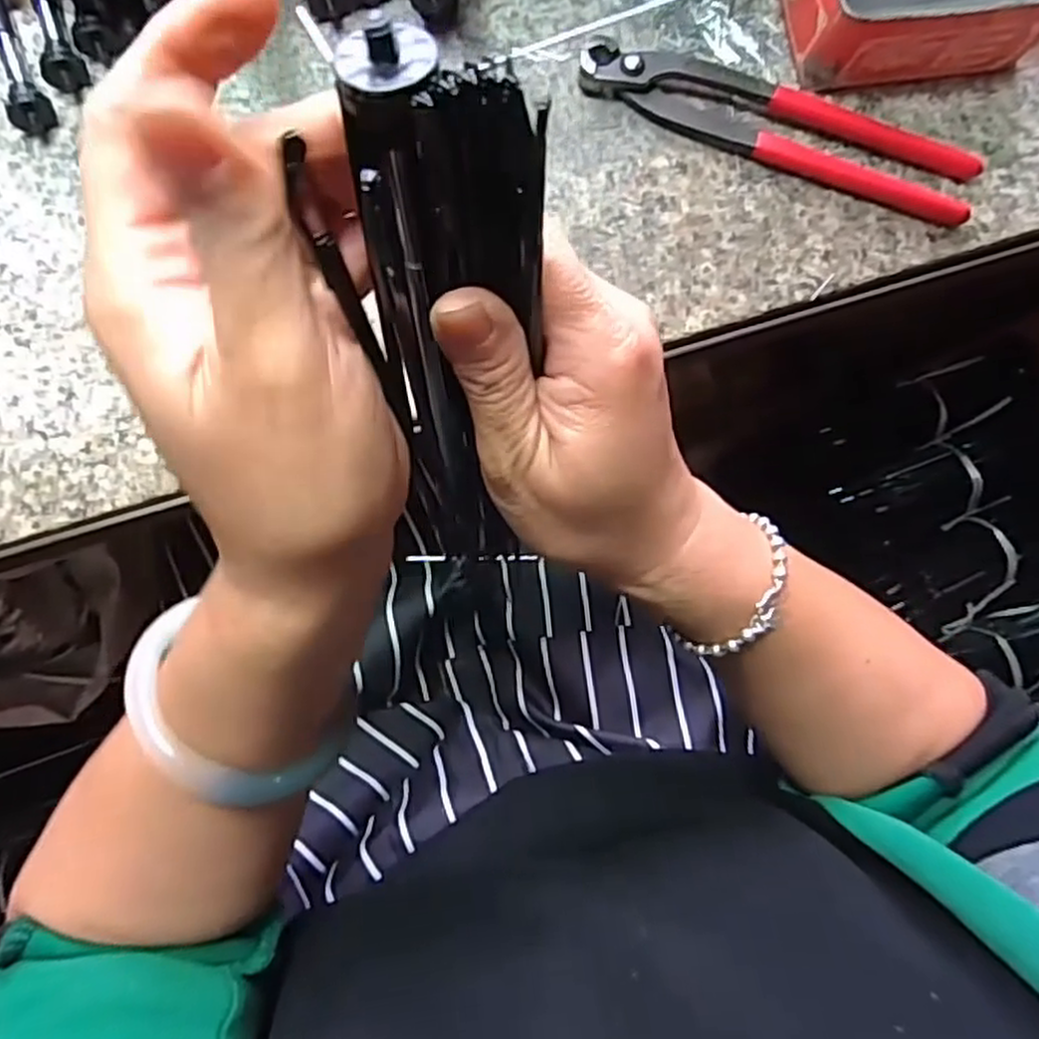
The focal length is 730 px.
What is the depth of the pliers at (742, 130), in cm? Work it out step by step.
Edges: (578, 69), (969, 206)
Physical size across the view ≈ 20.0 cm
Size in the image = √((969 − 578)² + (206 − 69)²) = 414 px
Distance = focal length × physical size / size in the image = 730 × 20.0 / 414 = 35.3 cm
